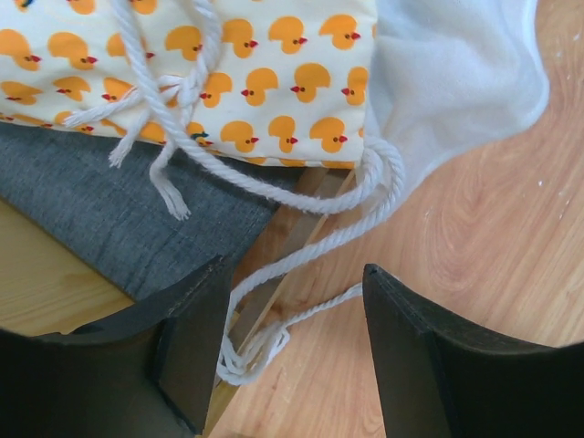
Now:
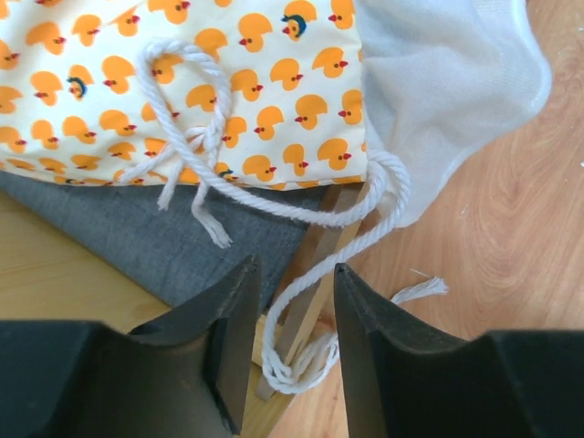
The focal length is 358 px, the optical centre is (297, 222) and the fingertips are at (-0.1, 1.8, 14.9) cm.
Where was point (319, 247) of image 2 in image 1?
[292, 233]
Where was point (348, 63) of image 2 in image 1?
[360, 36]
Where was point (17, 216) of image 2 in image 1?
out of view
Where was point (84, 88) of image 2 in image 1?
out of view
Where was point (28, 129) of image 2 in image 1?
out of view
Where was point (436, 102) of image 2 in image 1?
[445, 98]
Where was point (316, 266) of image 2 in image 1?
[292, 254]
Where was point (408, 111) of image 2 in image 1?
[414, 102]
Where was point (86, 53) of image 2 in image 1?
out of view
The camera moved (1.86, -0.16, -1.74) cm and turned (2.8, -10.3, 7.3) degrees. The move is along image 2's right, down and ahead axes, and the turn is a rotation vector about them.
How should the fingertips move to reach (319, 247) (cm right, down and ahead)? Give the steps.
In image 1: (292, 233)
Lens distortion: small
With the camera's turn undone = (292, 233) rotated by (-2.8, 10.3, -7.3) degrees = (359, 247)
Parallax in x = 359 − 319 = 40 px
Pixels from centre = 359 − 297 = 62 px
Depth = (focal length × move right − pixels from centre × move ahead) ÷ parallax = (358 × 1.86 − 62 × (-1.74)) ÷ 40 = (665.88 − (-107.88)) ÷ 40 = 773.76 ÷ 40 = 19.3 cm
Right of the camera = (x − centre x) × depth ÷ focal length = (319 − 297) × 19.3 ÷ 358 = 1.2 cm
Down from the camera = (y − centre y) × depth ÷ focal length = (247 − 222) × 19.3 ÷ 358 = 1.3 cm
Offset = (right, down, depth) − fingertips = (1.2, 1.3, 19.3) − (-0.1, 1.8, 14.9) = (1.3, -0.5, 4.4) cm
Between the fingers? no
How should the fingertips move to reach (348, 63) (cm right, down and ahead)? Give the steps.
In image 1: (360, 36)
Lens distortion: small
With the camera's turn undone = (360, 36) rotated by (-2.8, 10.3, -7.3) degrees = (403, 40)
Parallax in x = 403 − 348 = 55 px
Pixels from centre = 403 − 297 = 106 px
Depth = (focal length × move right − pixels from centre × move ahead) ÷ parallax = (358 × 1.86 − 106 × (-1.74)) ÷ 55 = (665.88 − (-184.44)) ÷ 55 = 850.32 ÷ 55 = 15.5 cm
Right of the camera = (x − centre x) × depth ÷ focal length = (348 − 297) × 15.5 ÷ 358 = 2.2 cm
Down from the camera = (y − centre y) × depth ÷ focal length = (63 − 222) × 15.5 ÷ 358 = -6.9 cm
Offset = (right, down, depth) − fingertips = (2.2, -6.9, 15.5) − (-0.1, 1.8, 14.9) = (2.3, -8.7, 0.6) cm
Between the fingers? no
